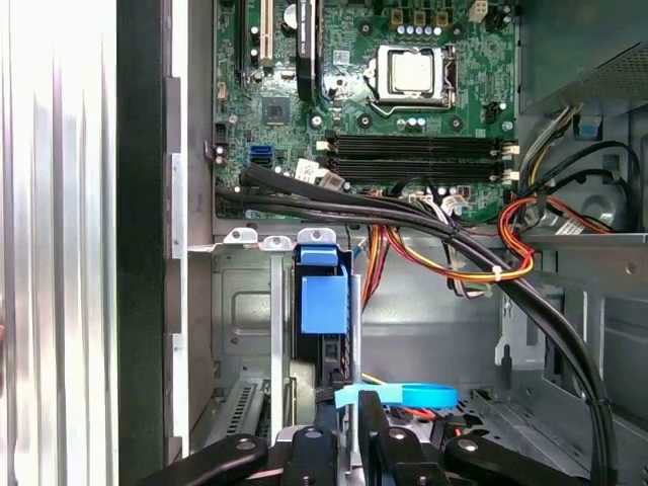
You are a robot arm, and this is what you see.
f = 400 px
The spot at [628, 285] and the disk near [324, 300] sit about seventeen centimetres from each other.
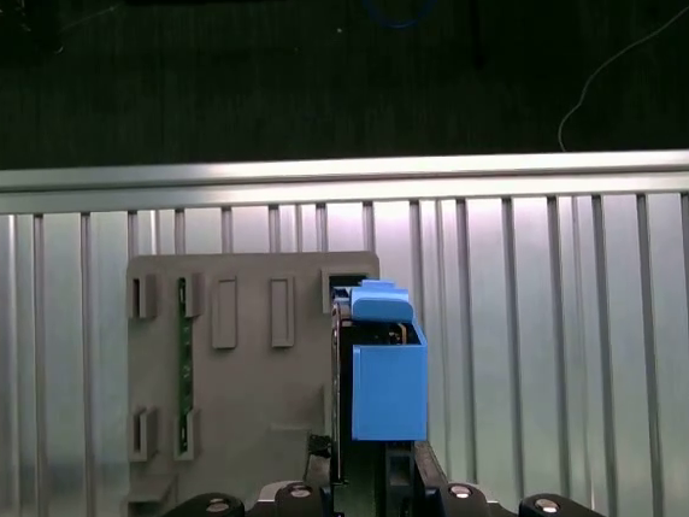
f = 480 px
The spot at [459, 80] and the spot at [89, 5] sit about ninety-seven centimetres from each other.
